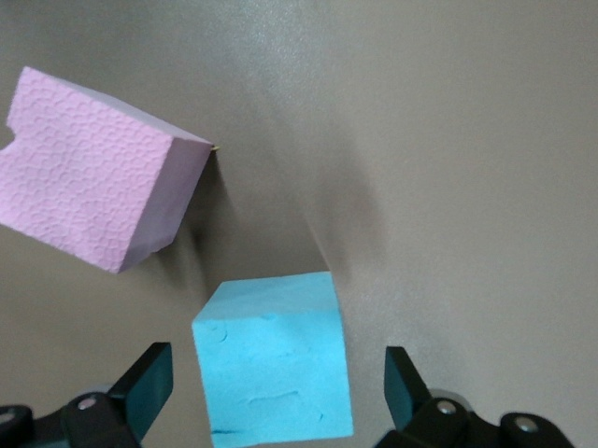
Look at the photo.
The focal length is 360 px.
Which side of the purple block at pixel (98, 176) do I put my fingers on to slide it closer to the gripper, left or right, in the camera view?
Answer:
left
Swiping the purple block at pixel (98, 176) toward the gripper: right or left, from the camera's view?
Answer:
right
